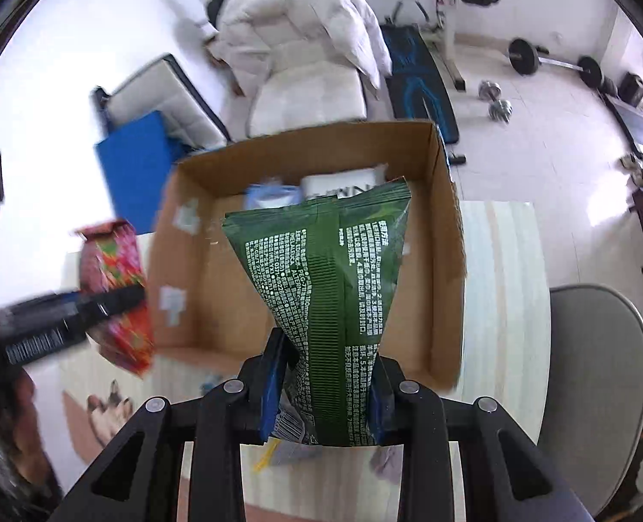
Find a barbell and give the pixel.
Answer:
(555, 62)

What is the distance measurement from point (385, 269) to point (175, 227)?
309mm

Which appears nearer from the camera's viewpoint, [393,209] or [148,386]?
[393,209]

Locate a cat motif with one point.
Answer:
(107, 410)

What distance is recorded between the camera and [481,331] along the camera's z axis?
0.264 m

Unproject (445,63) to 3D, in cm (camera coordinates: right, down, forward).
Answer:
(75.6, -121.0, 115.2)

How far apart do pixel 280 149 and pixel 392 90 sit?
3.538ft

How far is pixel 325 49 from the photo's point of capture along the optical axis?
0.772 meters

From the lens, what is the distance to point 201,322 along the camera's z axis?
0.344 metres

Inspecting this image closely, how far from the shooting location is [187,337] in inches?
12.44

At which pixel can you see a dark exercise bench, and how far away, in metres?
(421, 84), 0.989 metres

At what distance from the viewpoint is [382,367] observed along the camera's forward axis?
88 millimetres

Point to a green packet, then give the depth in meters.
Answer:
(327, 286), 0.086 meters

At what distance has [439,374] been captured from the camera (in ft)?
0.715

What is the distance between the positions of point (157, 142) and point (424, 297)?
2.959ft

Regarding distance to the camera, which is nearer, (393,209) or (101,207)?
(393,209)

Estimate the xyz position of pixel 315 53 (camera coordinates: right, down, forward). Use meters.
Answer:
(-0.021, -0.804, 0.795)

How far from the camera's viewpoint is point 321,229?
0.306 feet

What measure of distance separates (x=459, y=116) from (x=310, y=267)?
1411 millimetres

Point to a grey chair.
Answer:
(598, 389)

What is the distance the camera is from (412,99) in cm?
100.4

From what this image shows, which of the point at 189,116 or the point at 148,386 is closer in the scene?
the point at 148,386
